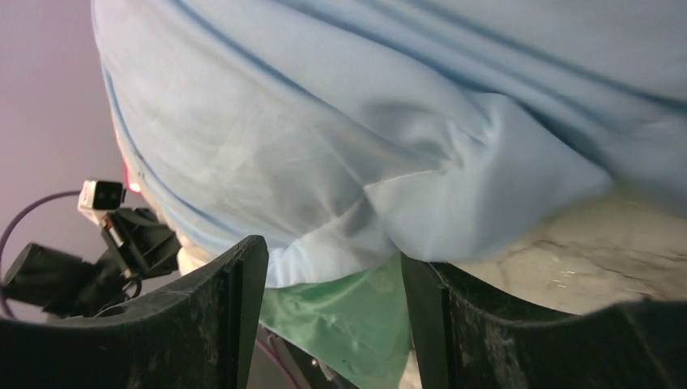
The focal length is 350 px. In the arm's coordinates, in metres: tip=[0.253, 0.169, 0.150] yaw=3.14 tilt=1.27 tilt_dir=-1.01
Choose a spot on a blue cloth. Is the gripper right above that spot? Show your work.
Blue cloth: at (359, 129)
Going straight down, the gripper lands at: (532, 232)
Gap right in the image ≈ 0.032 m (as if seen from straight overhead; perspective puts the point's pixel left of the landing spot)
Gap up in the image ≈ 0.040 m
Image right, in the arm's axes = (cos(yaw), sin(yaw)) = (cos(3.14), sin(3.14)) = (-1.000, 0.002)
Image up, in the arm's axes = (-sin(yaw), cos(yaw)) = (-0.002, -1.000)
Move = gap right × image right + gap up × image up = 0.032 × (-1.000, 0.002) + 0.040 × (-0.002, -1.000) = (-0.032, -0.040) m
New position = tip + move = (0.253, 0.169) + (-0.032, -0.040) = (0.221, 0.129) m
Length of the move = √((-0.032)² + (-0.040)²) = 0.051 m
Lined up (within 0.02 m)? 0.051 ≥ 0.02, so no
